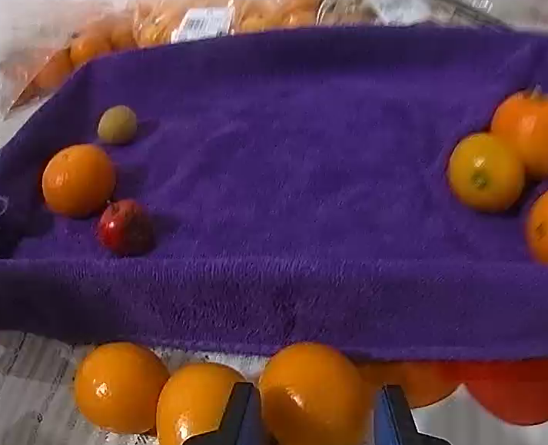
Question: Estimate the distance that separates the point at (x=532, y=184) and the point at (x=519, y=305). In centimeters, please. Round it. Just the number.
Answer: 9

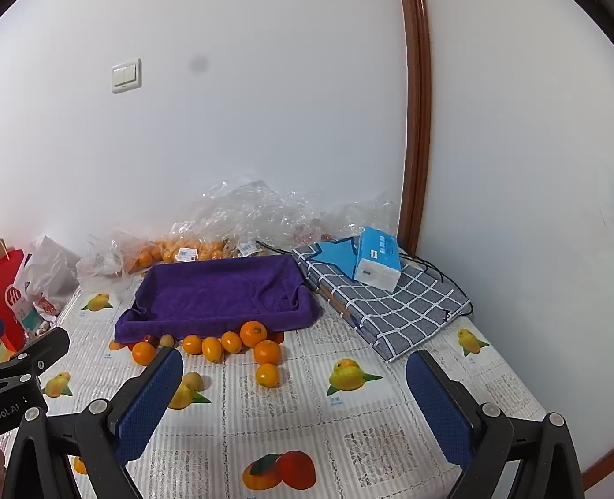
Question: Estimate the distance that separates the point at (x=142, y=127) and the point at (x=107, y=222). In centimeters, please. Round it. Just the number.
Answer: 30

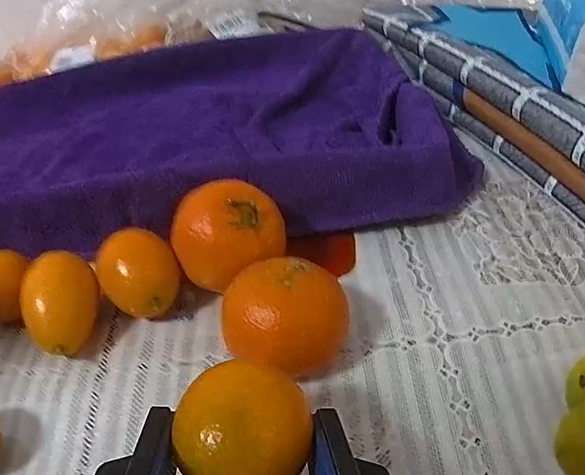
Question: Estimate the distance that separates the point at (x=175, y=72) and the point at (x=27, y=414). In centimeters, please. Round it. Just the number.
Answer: 28

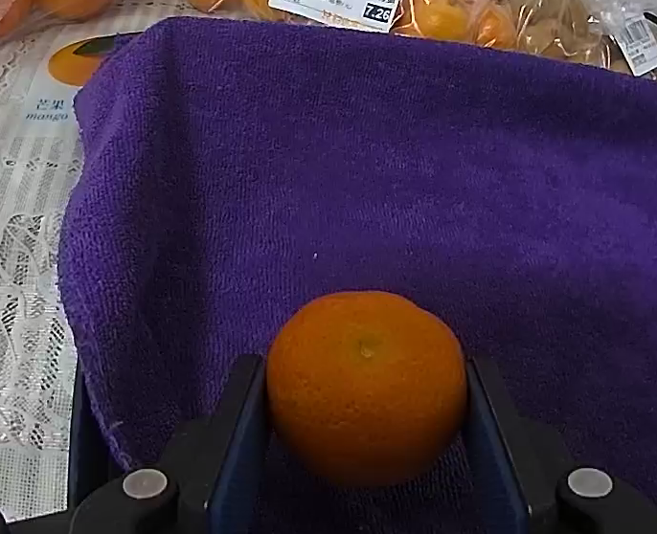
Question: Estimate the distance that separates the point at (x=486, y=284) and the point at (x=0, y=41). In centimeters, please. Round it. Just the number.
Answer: 22

